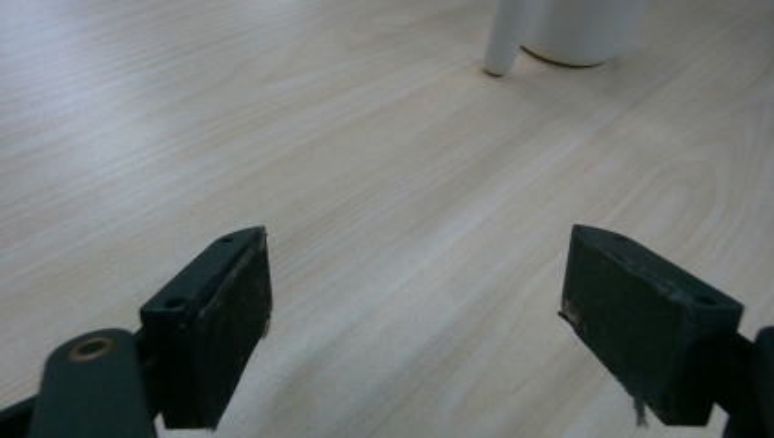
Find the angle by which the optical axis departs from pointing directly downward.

38 deg.

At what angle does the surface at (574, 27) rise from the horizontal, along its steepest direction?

87 deg.

